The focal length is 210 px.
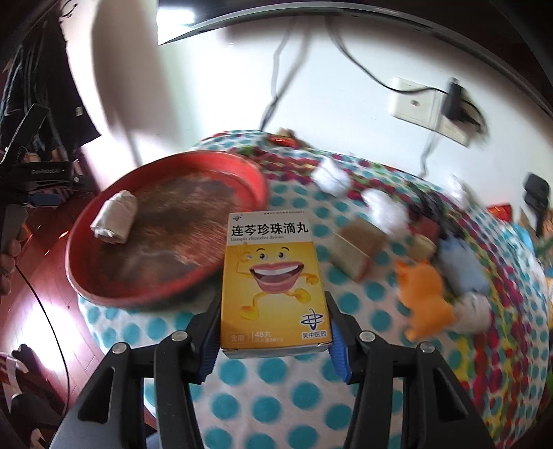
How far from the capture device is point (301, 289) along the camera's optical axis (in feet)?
0.332

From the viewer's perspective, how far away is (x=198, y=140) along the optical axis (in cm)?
58.9

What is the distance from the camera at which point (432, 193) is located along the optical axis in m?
0.266

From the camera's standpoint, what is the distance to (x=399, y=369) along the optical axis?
2.36 inches

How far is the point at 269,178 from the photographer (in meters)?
0.359

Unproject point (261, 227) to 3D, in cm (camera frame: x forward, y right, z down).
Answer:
(12.5, -0.7, -0.7)

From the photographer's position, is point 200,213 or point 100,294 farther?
point 200,213

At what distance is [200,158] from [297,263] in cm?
35.3

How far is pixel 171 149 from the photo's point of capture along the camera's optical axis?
2.194 ft

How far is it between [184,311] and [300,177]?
0.280 m

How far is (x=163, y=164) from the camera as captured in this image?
37.3cm

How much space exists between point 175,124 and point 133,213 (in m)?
0.468

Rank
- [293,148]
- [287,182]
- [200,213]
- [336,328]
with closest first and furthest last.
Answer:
[336,328] < [200,213] < [287,182] < [293,148]

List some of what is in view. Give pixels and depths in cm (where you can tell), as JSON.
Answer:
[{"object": "white sock", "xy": [116, 216], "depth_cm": 24.0}, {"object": "red tray", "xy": [86, 276]}, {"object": "orange toy", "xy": [423, 301], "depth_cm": 15.4}, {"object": "dotted cloth", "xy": [263, 397], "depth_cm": 13.9}, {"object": "wall socket", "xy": [413, 102], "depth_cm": 27.2}, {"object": "yellow medicine box", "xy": [273, 280], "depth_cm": 10.4}]

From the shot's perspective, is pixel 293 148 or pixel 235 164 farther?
pixel 293 148

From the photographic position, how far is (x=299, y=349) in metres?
0.088

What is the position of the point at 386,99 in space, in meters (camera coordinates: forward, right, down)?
(0.302, 0.222, -0.270)

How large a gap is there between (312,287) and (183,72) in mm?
661
